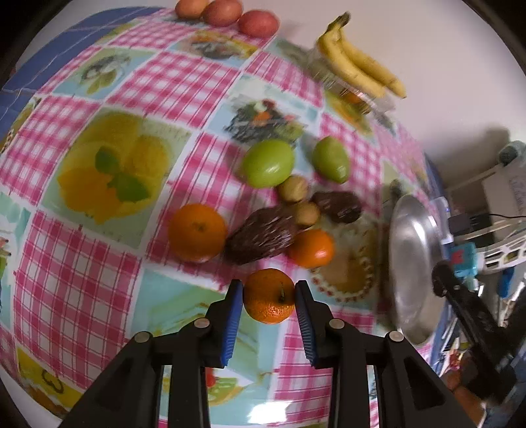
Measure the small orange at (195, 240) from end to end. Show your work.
True span ≈ 3.7 cm
Endpoints: (193, 262), (201, 204)
Span in pixels = sqrt((201 - 193)^2 + (262 - 204)^2) = 59 px
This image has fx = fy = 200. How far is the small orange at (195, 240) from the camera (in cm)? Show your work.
Distance from the camera = focal length * true span / span in pixels = 200 * 3.7 / 59 = 12.5 cm
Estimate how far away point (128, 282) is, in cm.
11.5
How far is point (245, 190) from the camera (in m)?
0.173
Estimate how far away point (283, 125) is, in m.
0.210
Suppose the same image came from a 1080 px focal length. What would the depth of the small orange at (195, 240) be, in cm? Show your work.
Distance from the camera = focal length * true span / span in pixels = 1080 * 3.7 / 59 = 67.7 cm
